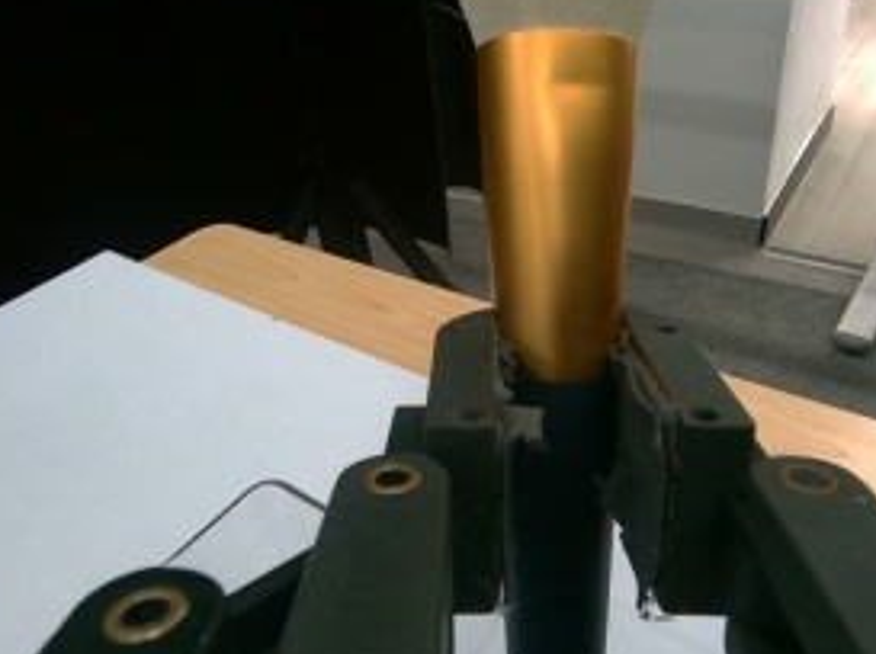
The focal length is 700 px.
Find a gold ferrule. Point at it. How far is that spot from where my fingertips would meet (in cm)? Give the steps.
Where the fingertips would meet: at (545, 379), depth ≈ 11.2 cm
Gold ferrule: at (553, 75), depth ≈ 7.8 cm
Forward = object depth − fingertip depth = 7.8 − 11.2 = -3.4 cm
Right of the fingertips ≈ -0.2 cm
Down from the fingertips ≈ -3.6 cm
Distance = √(forward² + right² + down²) = √((-3.4)² + (-0.2)² + (-3.6)²) = 5.0 cm
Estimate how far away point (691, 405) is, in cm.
7.4
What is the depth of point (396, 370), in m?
0.40
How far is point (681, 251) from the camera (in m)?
1.68
